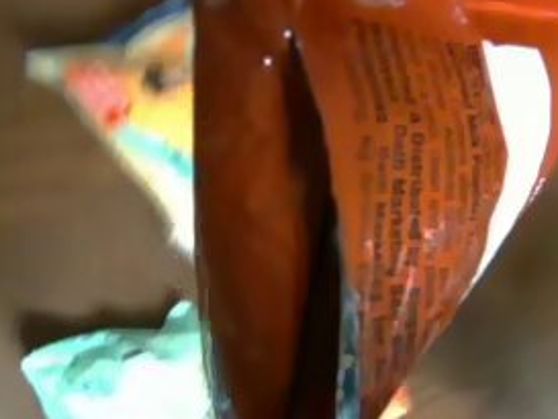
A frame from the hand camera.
How big is the depth gap between the surface at (3, 156) and the orange packet at (379, 170)? Reply in plain English.
Answer: It's 0.214 m farther away.
Estimate the camera's range to the surface at (178, 405). Reply in plain English.
Answer: It's about 0.286 m away.
How far are the orange packet at (379, 170) and the surface at (268, 317) from each other? Reply in plain English.
Answer: Just about 0.021 m.
